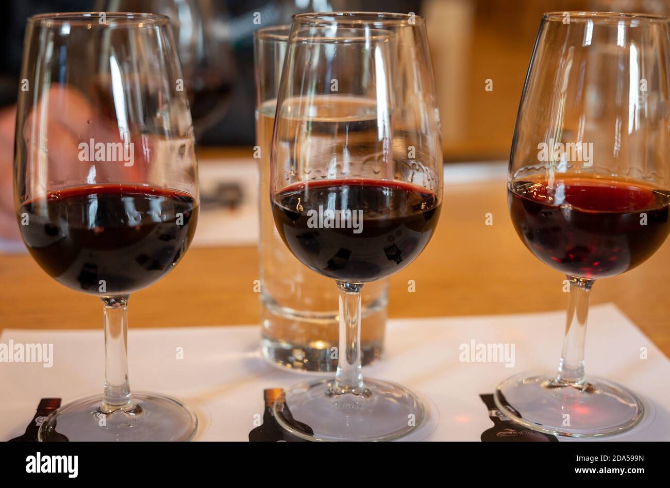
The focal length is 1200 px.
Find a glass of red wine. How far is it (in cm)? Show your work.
Pixel: (107, 189)
Endpoints: (94, 15), (121, 438)
Size in pixels = sqrt((121 - 94)^2 + (438 - 15)^2) = 424 px
Real size: about 14.9 cm
Distance = focal length * real size / size in pixels = 1200 * 14.9 / 424 = 42.2 cm
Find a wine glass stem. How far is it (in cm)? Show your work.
Pixel: (116, 355)
Endpoints: (115, 298), (116, 409)
Size in pixels = sqrt((116 - 115)^2 + (409 - 298)^2) = 111 px
Real size: about 4.2 cm
Distance = focal length * real size / size in pixels = 1200 * 4.2 / 111 = 45.4 cm
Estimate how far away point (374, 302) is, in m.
0.518
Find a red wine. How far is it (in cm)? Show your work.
Pixel: (107, 234)
Endpoints: (23, 238), (195, 229)
Size in pixels = sqrt((195 - 23)^2 + (238 - 229)^2) = 172 px
Real size: about 6.1 cm
Distance = focal length * real size / size in pixels = 1200 * 6.1 / 172 = 42.6 cm
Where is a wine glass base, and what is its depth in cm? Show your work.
Pixel: (120, 421)
Endpoints: (40, 425), (197, 418)
Size in pixels = sqrt((197 - 40)^2 + (425 - 418)^2) = 157 px
Real size: about 5.9 cm
Distance = focal length * real size / size in pixels = 1200 * 5.9 / 157 = 45.1 cm
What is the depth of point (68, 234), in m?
0.420
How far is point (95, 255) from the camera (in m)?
0.423
